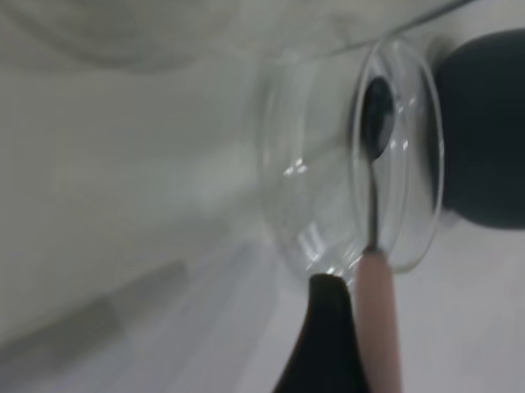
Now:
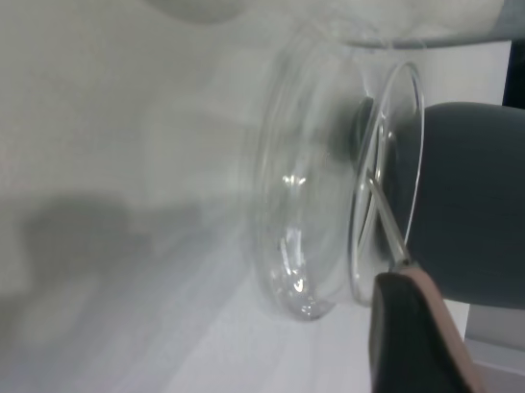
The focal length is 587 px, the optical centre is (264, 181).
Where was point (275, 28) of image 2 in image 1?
[265, 35]
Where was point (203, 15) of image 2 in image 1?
[188, 53]
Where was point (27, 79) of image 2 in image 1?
[50, 157]
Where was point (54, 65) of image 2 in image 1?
[68, 140]
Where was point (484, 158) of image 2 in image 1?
[520, 85]
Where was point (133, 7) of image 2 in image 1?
[122, 71]
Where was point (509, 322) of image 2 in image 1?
out of view
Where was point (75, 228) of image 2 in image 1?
[121, 256]
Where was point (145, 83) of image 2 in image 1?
[150, 126]
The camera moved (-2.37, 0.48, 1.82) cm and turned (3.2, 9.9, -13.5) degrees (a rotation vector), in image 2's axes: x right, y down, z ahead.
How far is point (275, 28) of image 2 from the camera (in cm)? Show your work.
Match in image 1: (265, 35)
Lens distortion: small
Without the rotation = (265, 35) rotated by (-3.2, -9.9, 13.5) degrees = (195, 60)
Shift in x = 195 - 275 = -80 px
Pixels from centre = 195 - 264 = -69 px
Depth = (focal length · move right - pixels from centre · move ahead) / shift = (587 · (-2.37) - (-69) · 1.82) / (-80) = (-1391.19 - (-125.58)) / (-80) = -1265.61 / (-80) = 15.8 cm
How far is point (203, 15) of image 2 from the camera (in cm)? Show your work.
Match in image 1: (188, 53)
Lens distortion: small
Without the rotation = (188, 53) rotated by (-3.2, -9.9, 13.5) degrees = (113, 57)
Shift in x = 113 - 203 = -90 px
Pixels from centre = 113 - 264 = -151 px
Depth = (focal length · move right - pixels from centre · move ahead) / shift = (587 · (-2.37) - (-151) · 1.82) / (-90) = (-1391.19 - (-274.82)) / (-90) = -1116.37 / (-90) = 12.4 cm
